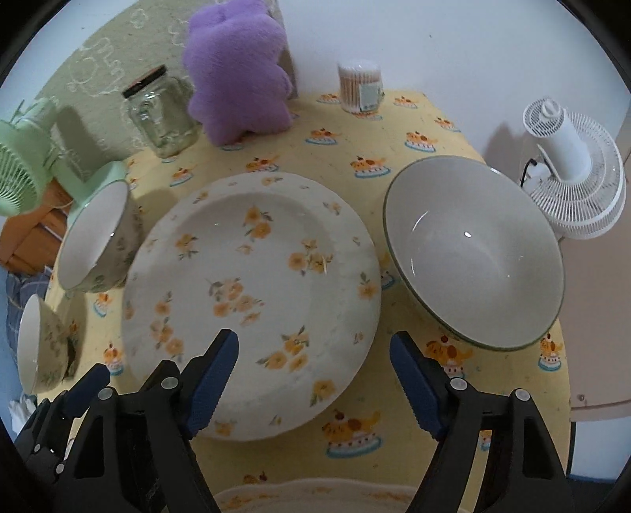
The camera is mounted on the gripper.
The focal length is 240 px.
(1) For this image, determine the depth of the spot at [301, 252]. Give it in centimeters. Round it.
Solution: Approximately 18 cm
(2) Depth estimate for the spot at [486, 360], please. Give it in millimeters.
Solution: Approximately 136 mm
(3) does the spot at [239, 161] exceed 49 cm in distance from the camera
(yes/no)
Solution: No
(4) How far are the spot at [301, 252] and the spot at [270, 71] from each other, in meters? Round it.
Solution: Approximately 0.22 m
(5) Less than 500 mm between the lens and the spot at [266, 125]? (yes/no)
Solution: Yes
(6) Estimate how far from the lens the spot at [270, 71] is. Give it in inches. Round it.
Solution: Approximately 8 in
